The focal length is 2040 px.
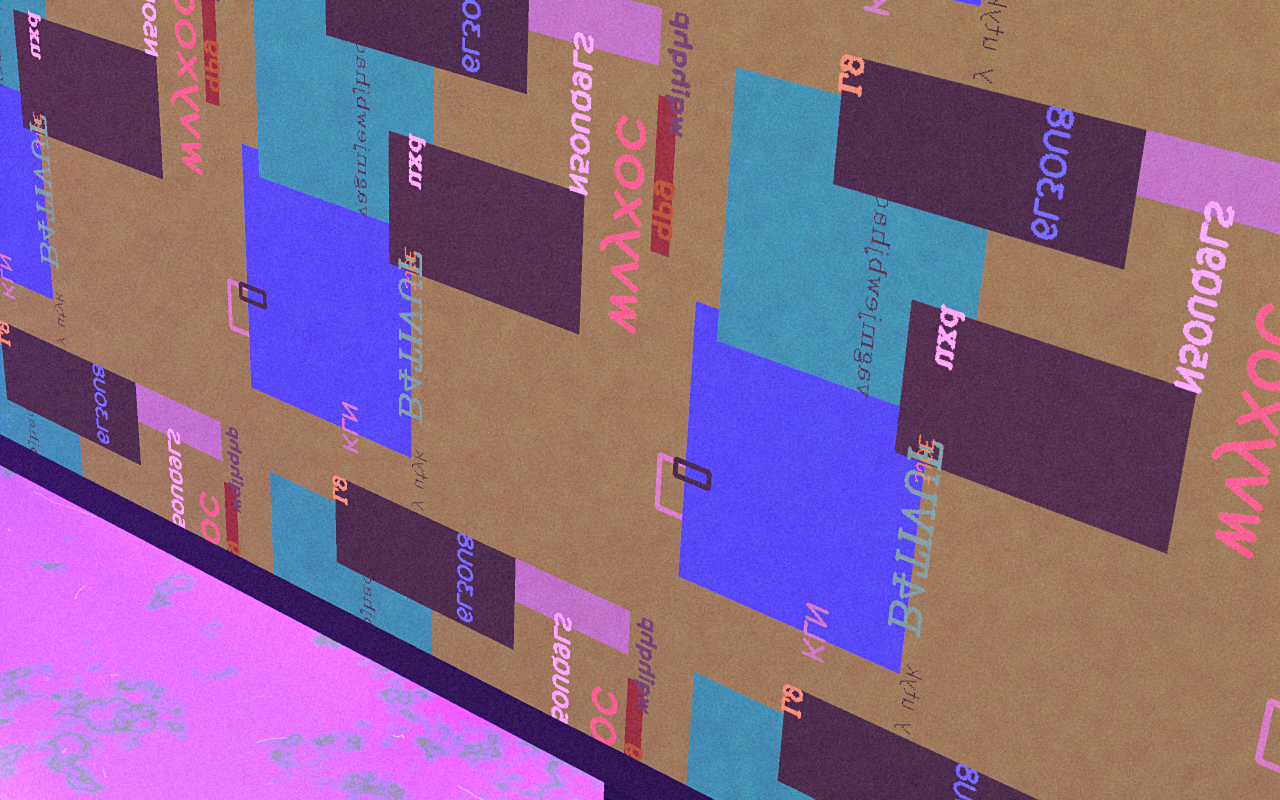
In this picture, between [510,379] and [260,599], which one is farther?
[260,599]

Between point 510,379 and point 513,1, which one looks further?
point 510,379

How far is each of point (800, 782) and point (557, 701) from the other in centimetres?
6.7

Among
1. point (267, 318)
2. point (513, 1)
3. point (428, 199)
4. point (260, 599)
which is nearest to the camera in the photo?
point (513, 1)

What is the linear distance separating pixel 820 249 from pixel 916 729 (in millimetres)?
97

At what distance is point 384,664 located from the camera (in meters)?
0.502

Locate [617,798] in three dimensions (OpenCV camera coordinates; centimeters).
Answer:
(-0.5, 9.3, 47.7)

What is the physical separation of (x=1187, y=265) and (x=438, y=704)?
468 mm

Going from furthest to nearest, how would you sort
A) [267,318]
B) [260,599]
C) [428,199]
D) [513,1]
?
[260,599] → [267,318] → [428,199] → [513,1]

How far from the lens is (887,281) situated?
1.213 feet

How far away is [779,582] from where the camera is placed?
1.345ft

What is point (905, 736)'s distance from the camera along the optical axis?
0.402 m

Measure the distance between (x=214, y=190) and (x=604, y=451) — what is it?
124 millimetres

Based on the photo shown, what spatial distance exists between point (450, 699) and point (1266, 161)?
249 millimetres

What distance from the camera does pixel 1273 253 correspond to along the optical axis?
32.1 centimetres

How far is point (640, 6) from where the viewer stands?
38.6cm

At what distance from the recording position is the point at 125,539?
0.847 meters

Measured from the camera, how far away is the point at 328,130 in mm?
452

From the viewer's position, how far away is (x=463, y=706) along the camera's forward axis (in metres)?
0.488

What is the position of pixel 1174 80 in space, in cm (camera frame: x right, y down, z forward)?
(8.5, -5.1, 32.3)

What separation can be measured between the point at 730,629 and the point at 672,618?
0.051ft

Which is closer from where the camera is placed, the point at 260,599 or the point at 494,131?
the point at 494,131

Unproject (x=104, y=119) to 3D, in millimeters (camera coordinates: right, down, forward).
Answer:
(-132, -69, 503)
